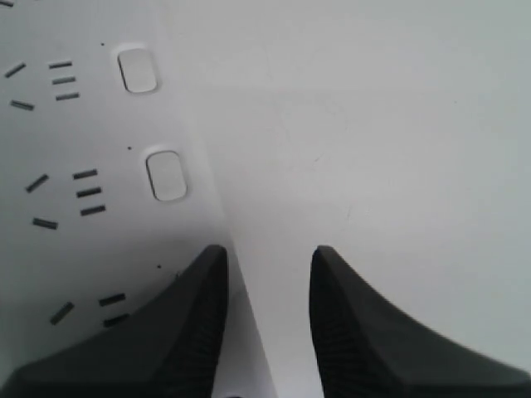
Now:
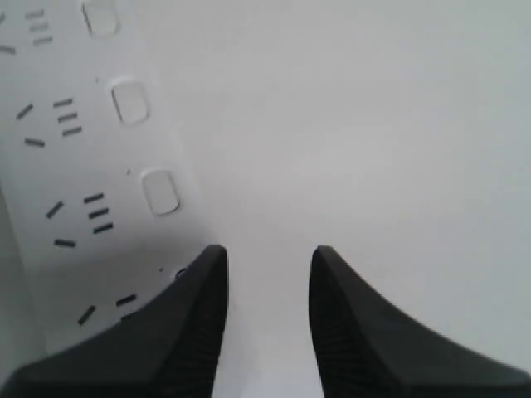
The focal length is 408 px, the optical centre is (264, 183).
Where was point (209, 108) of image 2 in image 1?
[263, 168]
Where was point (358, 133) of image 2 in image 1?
[441, 208]
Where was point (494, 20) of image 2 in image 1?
out of view
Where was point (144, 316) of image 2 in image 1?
on the gripper
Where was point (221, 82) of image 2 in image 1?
[280, 137]
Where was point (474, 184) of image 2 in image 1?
out of view
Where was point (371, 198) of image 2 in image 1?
[453, 293]
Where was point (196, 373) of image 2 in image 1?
on the gripper
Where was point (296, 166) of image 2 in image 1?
[363, 247]
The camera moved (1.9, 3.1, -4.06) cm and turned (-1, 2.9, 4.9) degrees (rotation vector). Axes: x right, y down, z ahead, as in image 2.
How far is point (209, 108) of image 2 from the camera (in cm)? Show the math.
Same point in image 1: (263, 168)
Lens distortion: small
Without the rotation = (263, 168) rotated by (1, -2.9, -4.9) degrees = (241, 162)
Parallax in y = 162 − 108 = 54 px
Pixels from centre = 162 − 183 = -21 px
Depth = (focal length × move down − pixels from centre × move ahead) ÷ parallax = (408 × 3.1 − (-21) × (-4.06)) ÷ 54 = (1264.8 − 85.26) ÷ 54 = 1179.54 ÷ 54 = 21.8 cm
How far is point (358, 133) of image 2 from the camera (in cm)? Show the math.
Same point in image 1: (441, 208)
Lens distortion: small
Without the rotation = (441, 208) rotated by (1, -2.9, -4.9) degrees = (418, 186)
Parallax in x = 418 − 358 = 60 px
Pixels from centre = 418 − 264 = 154 px
Depth = (focal length × move right − pixels from centre × move ahead) ÷ parallax = (408 × 1.9 − 154 × (-4.06)) ÷ 60 = (775.2 − (-625.24)) ÷ 60 = 1400.44 ÷ 60 = 23.3 cm
